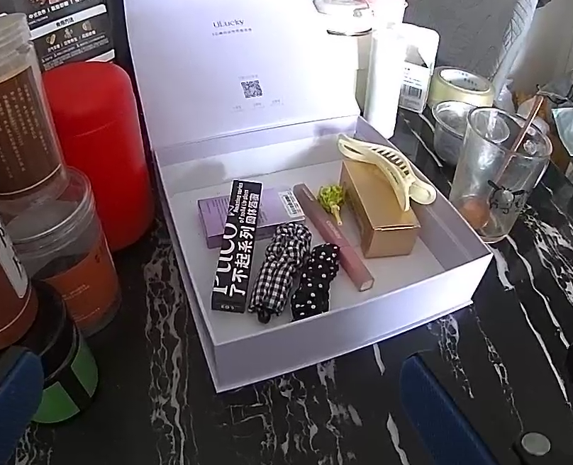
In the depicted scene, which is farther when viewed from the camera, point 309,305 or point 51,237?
point 309,305

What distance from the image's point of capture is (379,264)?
1.226 ft

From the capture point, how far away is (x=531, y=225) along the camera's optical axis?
1.409ft

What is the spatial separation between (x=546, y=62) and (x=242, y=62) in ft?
7.535

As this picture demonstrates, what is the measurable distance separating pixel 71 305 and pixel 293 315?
0.160 metres

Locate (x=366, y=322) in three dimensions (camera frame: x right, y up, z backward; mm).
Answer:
(56, -61, -292)

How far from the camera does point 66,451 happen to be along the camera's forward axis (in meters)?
0.236

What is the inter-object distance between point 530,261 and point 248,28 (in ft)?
1.266

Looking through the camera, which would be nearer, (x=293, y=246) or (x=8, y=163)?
(x=8, y=163)

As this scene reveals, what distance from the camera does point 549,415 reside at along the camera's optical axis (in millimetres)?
271

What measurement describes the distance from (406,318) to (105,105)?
0.274m

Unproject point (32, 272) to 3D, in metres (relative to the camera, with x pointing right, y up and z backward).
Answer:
(-0.159, -0.026, -0.240)

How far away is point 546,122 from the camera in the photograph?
1.724 metres

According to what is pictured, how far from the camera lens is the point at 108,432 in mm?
251

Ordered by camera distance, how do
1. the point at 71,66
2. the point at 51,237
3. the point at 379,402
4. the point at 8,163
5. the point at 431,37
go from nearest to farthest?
the point at 8,163 < the point at 51,237 < the point at 379,402 < the point at 71,66 < the point at 431,37

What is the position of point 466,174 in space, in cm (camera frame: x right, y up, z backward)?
(16.7, 5.1, -37.4)

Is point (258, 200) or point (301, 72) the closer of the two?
point (258, 200)

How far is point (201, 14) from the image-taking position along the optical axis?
17.12 inches

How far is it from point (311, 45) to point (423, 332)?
324 millimetres

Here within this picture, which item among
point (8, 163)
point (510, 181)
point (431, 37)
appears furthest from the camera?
point (431, 37)

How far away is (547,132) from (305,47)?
1.710 meters

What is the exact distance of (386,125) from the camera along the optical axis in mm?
522

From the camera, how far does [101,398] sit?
269mm
